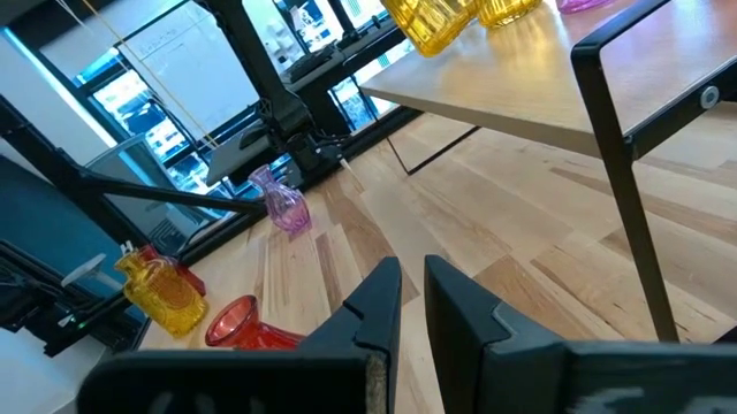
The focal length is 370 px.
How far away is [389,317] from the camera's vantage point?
68 mm

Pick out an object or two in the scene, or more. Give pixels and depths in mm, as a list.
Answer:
- plank tabletop [462,253]: 352 mm
- shelf [541,85]: 191 mm
- red vase [249,326]: 256 mm

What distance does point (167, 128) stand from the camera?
10.885 feet

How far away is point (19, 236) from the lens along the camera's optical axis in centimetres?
249.3

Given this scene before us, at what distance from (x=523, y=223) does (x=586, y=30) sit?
17.2cm

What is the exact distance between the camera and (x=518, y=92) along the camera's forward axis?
0.656 feet

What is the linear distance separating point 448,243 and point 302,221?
292mm

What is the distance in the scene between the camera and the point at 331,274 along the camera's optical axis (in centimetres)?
44.4

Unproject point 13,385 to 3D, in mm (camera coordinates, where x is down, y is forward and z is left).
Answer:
(1134, 2362, 2313)

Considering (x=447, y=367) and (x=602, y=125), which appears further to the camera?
(x=602, y=125)

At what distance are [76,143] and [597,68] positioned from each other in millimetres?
3725

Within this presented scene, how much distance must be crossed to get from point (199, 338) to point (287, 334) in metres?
0.264

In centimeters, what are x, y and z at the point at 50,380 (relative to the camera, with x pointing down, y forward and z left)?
(119.4, 255.9, 226.1)

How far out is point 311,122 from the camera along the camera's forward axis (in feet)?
2.359

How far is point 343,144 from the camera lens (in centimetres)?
79.3

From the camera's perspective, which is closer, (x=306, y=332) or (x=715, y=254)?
(x=715, y=254)

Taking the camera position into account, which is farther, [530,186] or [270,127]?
[270,127]

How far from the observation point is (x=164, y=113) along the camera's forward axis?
3.263 m
